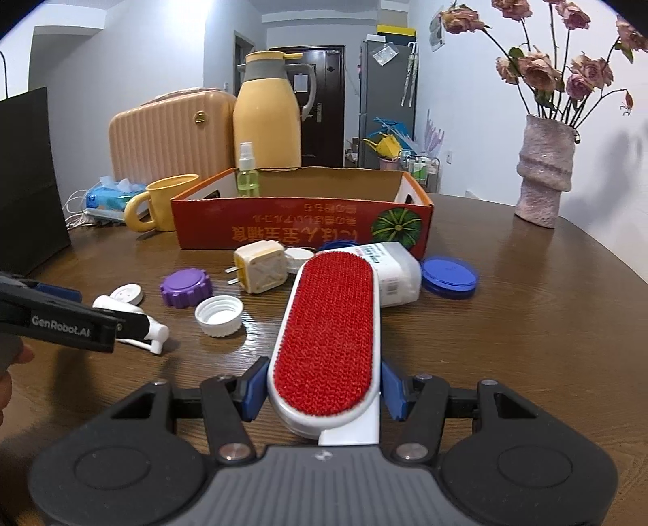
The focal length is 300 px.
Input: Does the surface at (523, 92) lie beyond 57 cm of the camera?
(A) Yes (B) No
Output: A
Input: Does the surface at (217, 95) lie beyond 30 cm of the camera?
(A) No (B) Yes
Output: B
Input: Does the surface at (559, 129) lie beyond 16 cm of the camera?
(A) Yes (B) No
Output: A
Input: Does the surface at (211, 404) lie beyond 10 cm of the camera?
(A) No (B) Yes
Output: A
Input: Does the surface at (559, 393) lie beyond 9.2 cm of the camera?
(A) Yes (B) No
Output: A
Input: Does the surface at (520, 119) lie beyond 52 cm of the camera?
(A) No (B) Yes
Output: B
